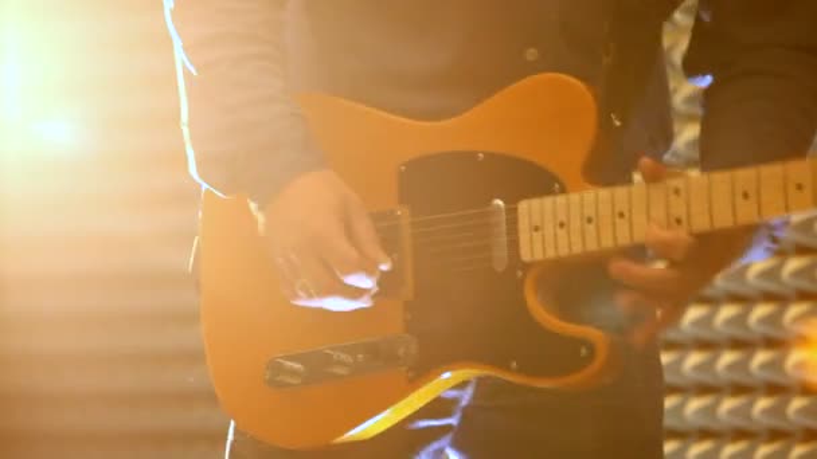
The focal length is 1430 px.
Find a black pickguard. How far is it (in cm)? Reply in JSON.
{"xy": [477, 289], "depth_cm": 138.4}
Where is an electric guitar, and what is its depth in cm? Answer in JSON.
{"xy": [446, 262], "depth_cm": 139.9}
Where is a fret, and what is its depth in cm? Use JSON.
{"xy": [536, 230], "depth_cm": 135.0}
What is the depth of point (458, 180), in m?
1.396
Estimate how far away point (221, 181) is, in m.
1.392
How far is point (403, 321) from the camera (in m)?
1.404
